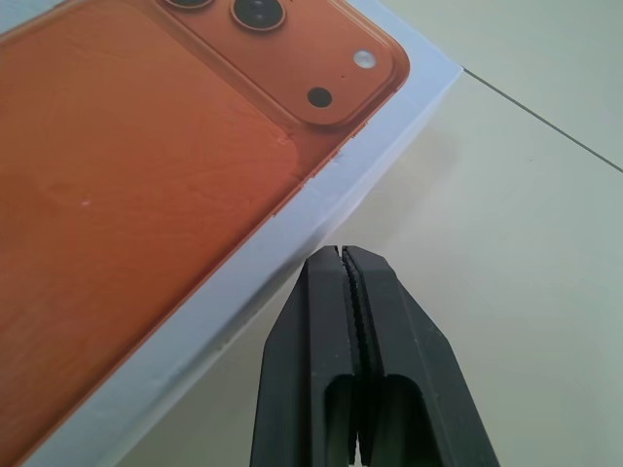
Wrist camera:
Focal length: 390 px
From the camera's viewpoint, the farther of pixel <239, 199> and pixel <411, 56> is pixel <411, 56>.
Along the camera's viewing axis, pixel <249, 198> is 8.8 centimetres out.
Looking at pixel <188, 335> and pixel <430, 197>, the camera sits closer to pixel <188, 335>.
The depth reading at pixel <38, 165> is 8.2 centimetres.
